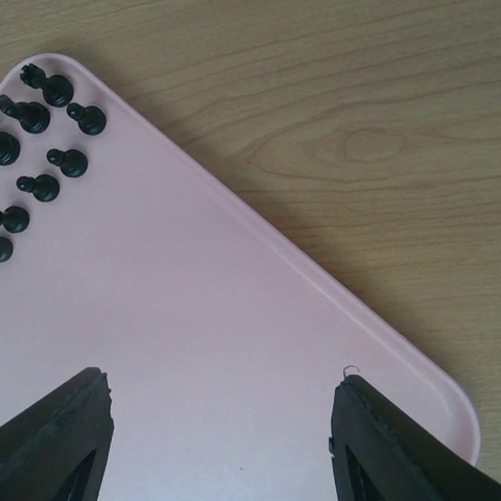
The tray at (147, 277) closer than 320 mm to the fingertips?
yes
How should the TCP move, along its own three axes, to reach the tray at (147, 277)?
43 mm left; 38 mm down; 121 mm forward
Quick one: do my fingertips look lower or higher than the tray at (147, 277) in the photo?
lower
